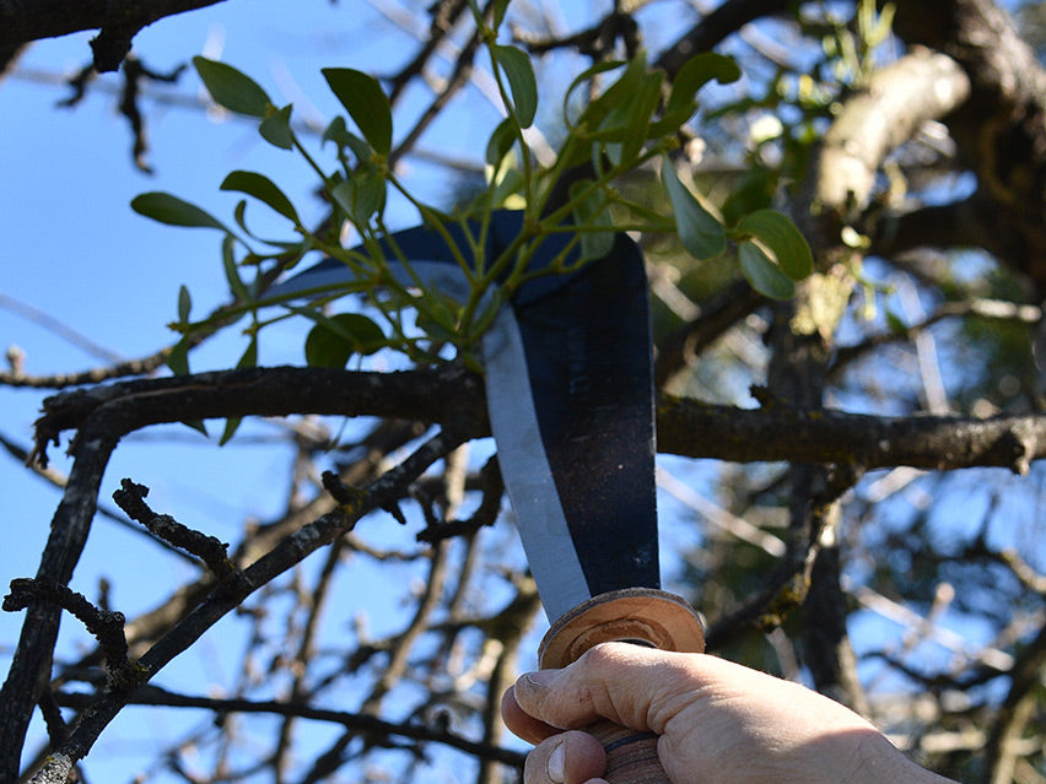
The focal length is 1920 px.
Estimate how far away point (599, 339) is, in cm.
72.3
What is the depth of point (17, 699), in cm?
55.6
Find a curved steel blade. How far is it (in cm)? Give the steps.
Position in the image: (559, 407)
Opposite edges: (491, 226), (636, 584)
Apparent size = √((636 - 491)² + (584 - 226)²) = 386 px
Real size ≈ 14.2 cm
Depth = focal length × real size / apparent size = 1920 × 14.2 / 386 = 70.6 cm
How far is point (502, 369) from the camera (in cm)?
71.1
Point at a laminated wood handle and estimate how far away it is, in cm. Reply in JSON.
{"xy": [636, 758], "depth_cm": 64.3}
